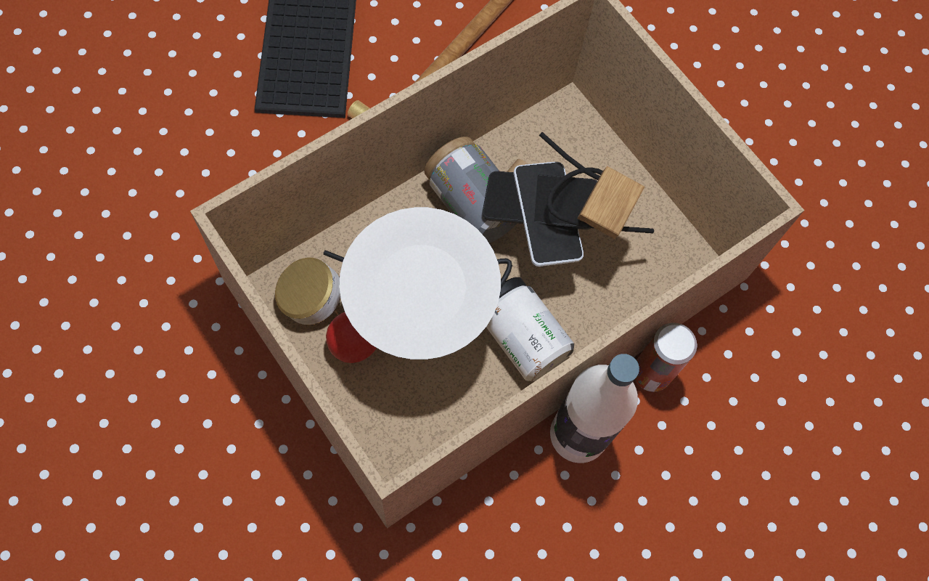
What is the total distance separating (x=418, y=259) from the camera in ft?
4.013

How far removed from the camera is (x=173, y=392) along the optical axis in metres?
1.295

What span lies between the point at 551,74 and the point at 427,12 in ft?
0.784

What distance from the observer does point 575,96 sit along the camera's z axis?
148.1cm

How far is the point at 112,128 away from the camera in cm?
142.8

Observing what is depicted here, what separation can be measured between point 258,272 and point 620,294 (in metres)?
0.497

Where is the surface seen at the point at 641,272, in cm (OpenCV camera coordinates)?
(24.6, -2.5, 138.4)

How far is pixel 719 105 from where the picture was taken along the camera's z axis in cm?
149.1

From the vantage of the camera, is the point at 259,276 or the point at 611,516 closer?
the point at 611,516

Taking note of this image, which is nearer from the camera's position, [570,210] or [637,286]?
[570,210]

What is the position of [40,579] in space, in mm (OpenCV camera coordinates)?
(-512, 349, 1205)

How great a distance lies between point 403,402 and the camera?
130.2cm

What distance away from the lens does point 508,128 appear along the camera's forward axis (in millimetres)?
1456

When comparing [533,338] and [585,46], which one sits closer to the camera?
[533,338]

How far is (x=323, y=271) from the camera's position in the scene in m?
1.299

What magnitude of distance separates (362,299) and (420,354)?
0.332 ft

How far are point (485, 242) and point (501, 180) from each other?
5.46 inches
